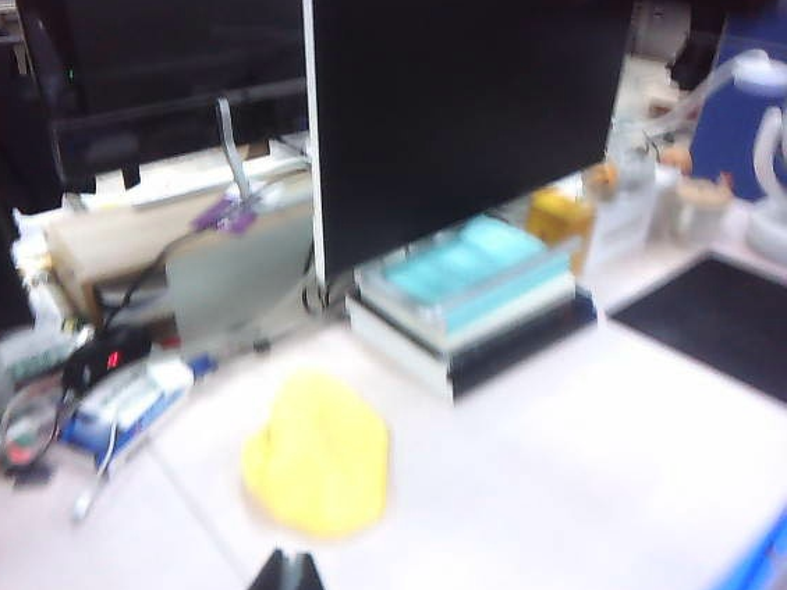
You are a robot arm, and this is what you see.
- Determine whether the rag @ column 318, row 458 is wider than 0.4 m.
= No.
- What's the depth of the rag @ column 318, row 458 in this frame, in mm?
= 654
